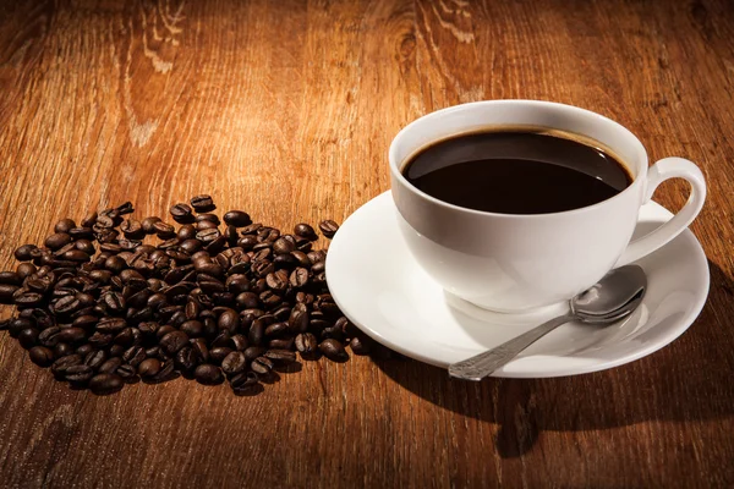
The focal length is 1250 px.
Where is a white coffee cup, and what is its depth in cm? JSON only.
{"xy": [531, 240], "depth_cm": 44.7}
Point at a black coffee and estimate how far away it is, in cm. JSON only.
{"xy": [518, 172], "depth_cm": 48.7}
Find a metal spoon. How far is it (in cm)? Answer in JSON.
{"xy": [584, 309], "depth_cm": 48.0}
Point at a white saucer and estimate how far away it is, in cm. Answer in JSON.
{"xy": [474, 331], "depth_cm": 47.8}
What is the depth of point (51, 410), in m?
0.483
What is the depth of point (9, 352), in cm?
51.3
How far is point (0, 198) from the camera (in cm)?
62.7
